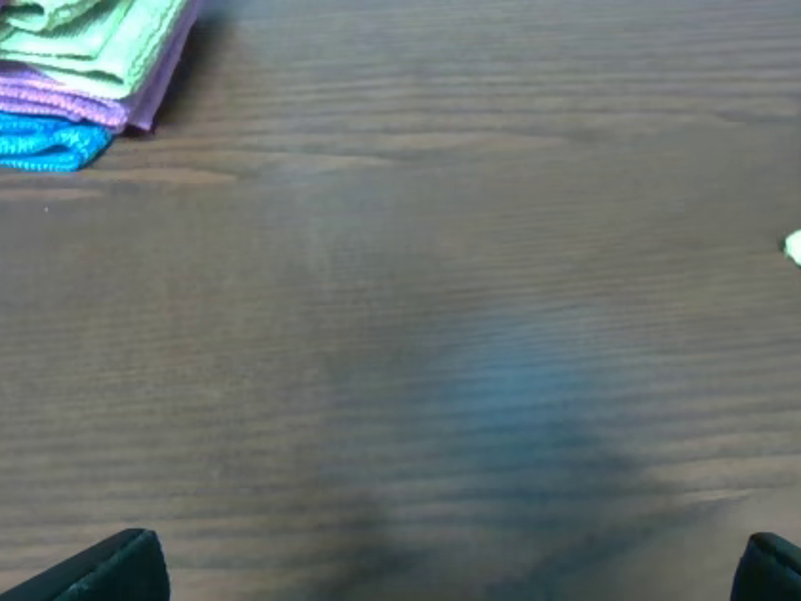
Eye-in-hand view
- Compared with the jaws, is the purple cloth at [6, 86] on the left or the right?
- Left.
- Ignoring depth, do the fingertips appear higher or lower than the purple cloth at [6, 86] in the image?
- Lower.
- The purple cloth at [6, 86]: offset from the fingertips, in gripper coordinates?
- 184 millimetres to the left, 57 millimetres up and 207 millimetres forward.
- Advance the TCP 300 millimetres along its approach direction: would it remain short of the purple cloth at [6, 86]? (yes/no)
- No.
